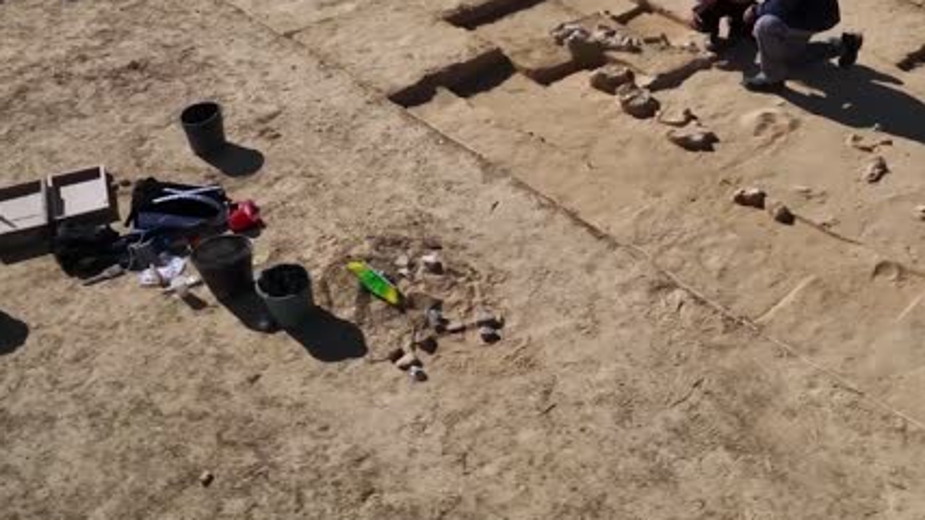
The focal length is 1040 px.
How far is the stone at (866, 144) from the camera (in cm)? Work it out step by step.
Endpoints: (846, 141), (892, 145)
Real size: about 30.7 cm
Size in pixels = sqrt((892 - 846)^2 + (145 - 141)^2) = 46 px
Distance = focal length * real size / size in pixels = 1040 * 30.7 / 46 = 694.1 cm
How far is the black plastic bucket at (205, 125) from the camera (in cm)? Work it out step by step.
Endpoints: (203, 100), (203, 158)
Real size: about 36.5 cm
Size in pixels = 158 - 100 = 58 px
Distance = focal length * real size / size in pixels = 1040 * 36.5 / 58 = 654.5 cm
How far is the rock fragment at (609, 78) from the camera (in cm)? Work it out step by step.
Endpoints: (591, 87), (631, 69)
Real size: about 31.6 cm
Size in pixels = sqrt((631 - 591)^2 + (87 - 69)^2) = 44 px
Distance = focal length * real size / size in pixels = 1040 * 31.6 / 44 = 746.9 cm
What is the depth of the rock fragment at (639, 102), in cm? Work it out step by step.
Endpoints: (618, 103), (660, 103)
Real size: about 29.4 cm
Size in pixels = 660 - 618 = 42 px
Distance = focal length * real size / size in pixels = 1040 * 29.4 / 42 = 728.0 cm
